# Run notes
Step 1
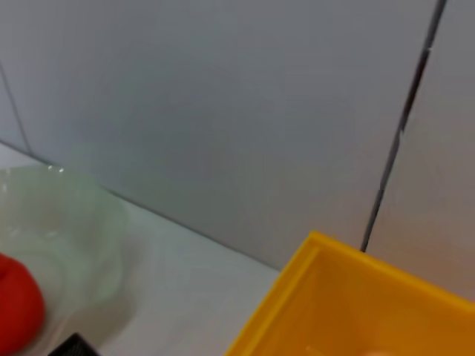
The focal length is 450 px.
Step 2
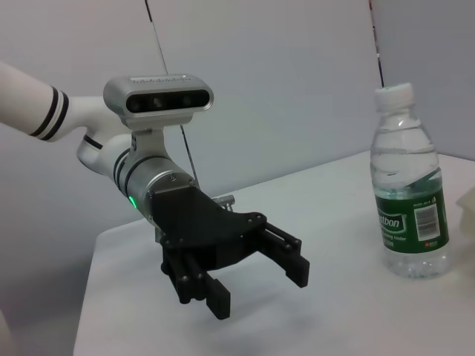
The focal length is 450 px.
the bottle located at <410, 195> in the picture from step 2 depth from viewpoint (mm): 396
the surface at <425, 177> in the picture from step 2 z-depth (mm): 393
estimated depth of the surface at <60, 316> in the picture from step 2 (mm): 842
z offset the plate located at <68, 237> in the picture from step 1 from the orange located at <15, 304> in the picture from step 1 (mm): 99
